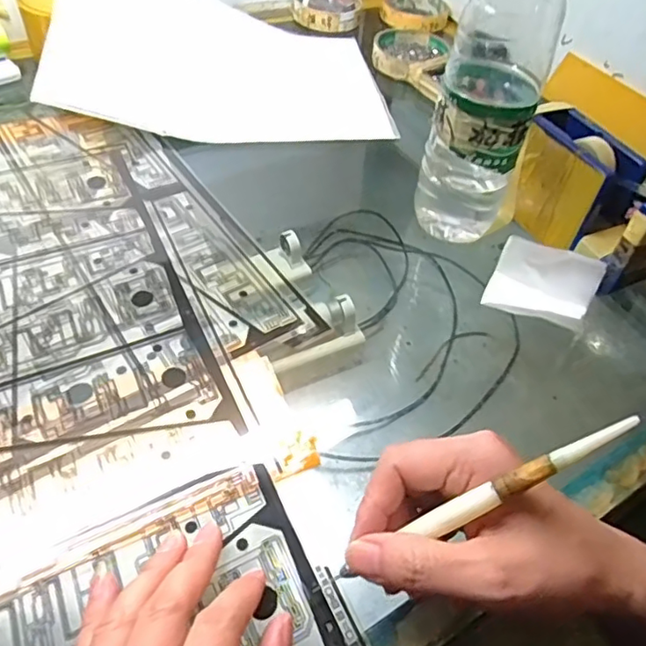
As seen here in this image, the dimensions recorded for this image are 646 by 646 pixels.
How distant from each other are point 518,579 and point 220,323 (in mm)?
218

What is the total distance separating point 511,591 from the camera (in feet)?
0.716

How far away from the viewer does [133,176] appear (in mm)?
450

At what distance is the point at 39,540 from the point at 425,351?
390 mm

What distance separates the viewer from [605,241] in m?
0.382

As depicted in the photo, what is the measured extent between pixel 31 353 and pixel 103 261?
0.264 ft

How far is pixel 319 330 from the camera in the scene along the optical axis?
36.2cm

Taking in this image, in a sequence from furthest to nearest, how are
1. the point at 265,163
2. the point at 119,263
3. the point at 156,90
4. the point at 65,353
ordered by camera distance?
the point at 265,163 → the point at 156,90 → the point at 119,263 → the point at 65,353

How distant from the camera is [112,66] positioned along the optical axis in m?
0.493

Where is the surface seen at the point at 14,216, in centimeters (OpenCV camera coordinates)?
(-21.7, -7.6, 41.1)

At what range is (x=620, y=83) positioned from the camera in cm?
53.1

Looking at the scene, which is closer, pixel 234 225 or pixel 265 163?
pixel 234 225

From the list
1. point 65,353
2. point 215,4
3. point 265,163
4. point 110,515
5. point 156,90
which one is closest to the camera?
point 110,515

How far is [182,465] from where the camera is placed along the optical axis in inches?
11.69

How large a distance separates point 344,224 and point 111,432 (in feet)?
1.333

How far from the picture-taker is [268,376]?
13.18 inches

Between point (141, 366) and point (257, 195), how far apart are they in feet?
1.239

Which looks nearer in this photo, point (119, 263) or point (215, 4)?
point (119, 263)

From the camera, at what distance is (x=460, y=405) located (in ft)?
1.778

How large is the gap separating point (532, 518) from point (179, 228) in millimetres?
300

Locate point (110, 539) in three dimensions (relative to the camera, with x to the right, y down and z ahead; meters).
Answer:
(-0.096, 0.098, 0.273)

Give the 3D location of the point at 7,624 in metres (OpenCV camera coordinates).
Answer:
(-0.129, 0.123, 0.250)

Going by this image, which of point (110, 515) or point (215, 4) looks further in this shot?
point (215, 4)
